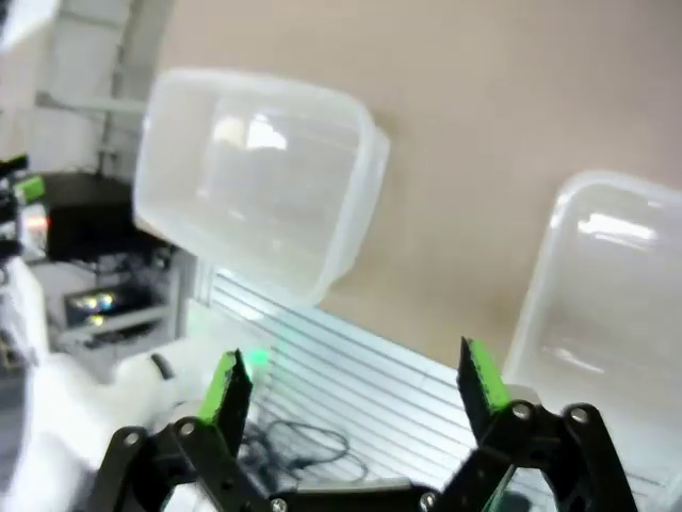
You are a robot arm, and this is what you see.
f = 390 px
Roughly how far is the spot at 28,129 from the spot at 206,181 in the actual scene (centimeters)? 190.6
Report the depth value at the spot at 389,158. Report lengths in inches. 16.4
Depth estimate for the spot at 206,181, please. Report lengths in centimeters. 56.4
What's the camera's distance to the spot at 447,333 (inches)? 16.2
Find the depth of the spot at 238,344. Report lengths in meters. 0.770
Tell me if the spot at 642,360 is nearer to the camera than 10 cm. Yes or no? no
